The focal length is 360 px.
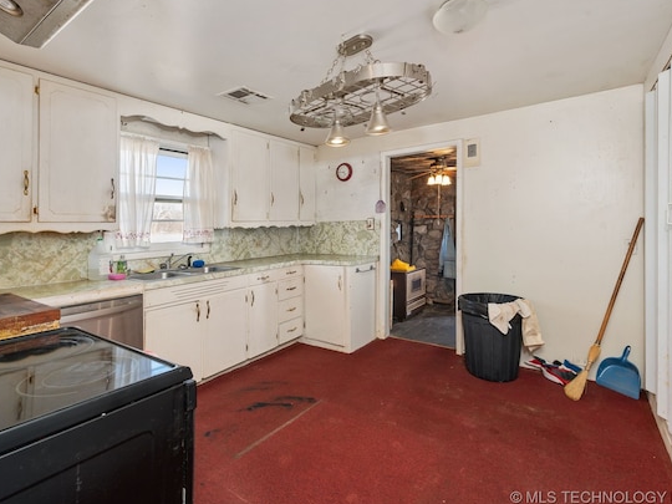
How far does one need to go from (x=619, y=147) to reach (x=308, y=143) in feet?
10.1

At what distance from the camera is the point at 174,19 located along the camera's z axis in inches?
70.3

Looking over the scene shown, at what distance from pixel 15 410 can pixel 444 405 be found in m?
2.44

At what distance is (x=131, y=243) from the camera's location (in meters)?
3.02

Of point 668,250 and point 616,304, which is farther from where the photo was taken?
point 616,304

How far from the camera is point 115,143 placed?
8.65ft

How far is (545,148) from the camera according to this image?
3021 millimetres

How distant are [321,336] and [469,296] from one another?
1554mm

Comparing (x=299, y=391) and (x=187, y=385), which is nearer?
(x=187, y=385)

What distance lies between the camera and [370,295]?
13.0 feet

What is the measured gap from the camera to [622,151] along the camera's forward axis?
2713mm

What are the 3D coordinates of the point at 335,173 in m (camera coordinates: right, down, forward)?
(-0.01, -0.96, 4.36)

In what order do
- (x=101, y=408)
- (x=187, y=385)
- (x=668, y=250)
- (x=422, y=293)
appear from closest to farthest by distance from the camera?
(x=101, y=408), (x=187, y=385), (x=668, y=250), (x=422, y=293)

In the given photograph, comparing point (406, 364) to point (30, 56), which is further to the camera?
point (406, 364)

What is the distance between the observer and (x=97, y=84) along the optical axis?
252 cm

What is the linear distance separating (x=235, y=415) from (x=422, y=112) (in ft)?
9.54

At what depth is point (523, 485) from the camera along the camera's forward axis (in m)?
1.77

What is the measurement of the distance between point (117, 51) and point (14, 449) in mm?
2207

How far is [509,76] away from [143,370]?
109 inches

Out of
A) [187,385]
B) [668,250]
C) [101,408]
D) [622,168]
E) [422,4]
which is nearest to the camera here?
[101,408]

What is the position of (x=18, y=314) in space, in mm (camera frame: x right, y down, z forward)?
(-1269, 248, 1443)

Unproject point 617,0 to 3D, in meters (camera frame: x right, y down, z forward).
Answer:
(1.34, -1.20, 1.67)

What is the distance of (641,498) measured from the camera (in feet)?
5.49
